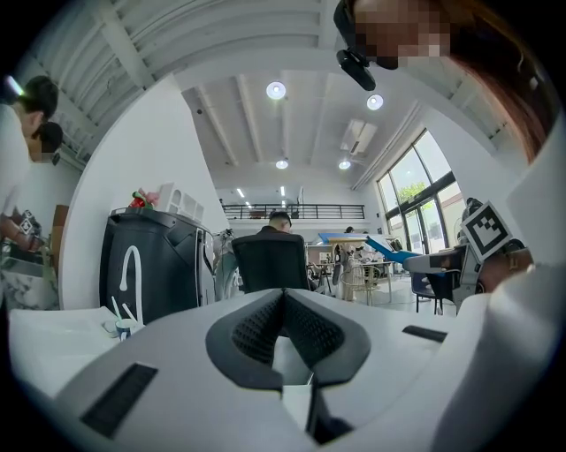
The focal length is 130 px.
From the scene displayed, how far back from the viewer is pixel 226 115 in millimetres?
4531

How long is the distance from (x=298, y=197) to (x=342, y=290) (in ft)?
18.45

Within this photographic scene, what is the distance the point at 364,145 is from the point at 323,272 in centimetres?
573.6

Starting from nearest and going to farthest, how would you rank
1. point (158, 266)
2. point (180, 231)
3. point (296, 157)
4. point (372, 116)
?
point (158, 266) < point (180, 231) < point (372, 116) < point (296, 157)

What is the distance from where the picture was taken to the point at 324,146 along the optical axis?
19.612ft

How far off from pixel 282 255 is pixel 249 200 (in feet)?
22.30

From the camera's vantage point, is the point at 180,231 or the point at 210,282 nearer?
the point at 180,231

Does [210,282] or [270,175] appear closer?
[210,282]

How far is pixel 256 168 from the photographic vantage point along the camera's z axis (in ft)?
23.38

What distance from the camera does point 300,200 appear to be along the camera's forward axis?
7261 millimetres

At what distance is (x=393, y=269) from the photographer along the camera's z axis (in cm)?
485.5

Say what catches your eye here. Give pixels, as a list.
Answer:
- squeegee (400, 255)

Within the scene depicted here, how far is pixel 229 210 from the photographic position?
696.4 centimetres

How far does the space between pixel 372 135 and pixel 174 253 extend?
704.7cm

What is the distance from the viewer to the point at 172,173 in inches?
76.25

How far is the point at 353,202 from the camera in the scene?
6786 millimetres

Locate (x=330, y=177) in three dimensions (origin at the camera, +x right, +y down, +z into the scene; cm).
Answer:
(273.9, -266.8, 708.6)

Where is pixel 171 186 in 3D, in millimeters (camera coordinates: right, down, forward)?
(-1807, -615, 1790)
